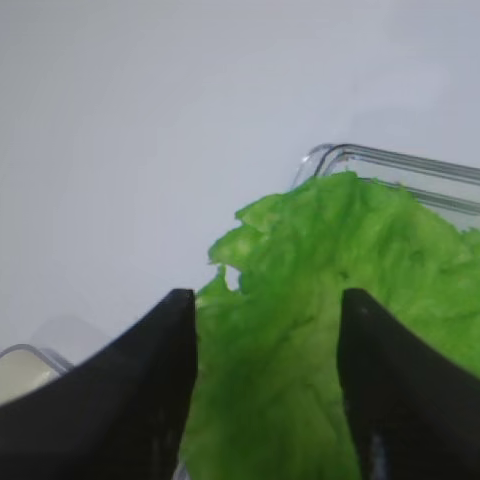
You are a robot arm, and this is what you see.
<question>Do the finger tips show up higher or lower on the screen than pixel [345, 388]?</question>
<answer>Higher</answer>
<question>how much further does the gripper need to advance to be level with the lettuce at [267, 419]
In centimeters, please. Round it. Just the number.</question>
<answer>1</answer>
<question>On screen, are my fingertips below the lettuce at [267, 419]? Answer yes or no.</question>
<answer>No</answer>
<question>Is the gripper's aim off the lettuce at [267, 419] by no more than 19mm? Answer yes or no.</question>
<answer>No</answer>
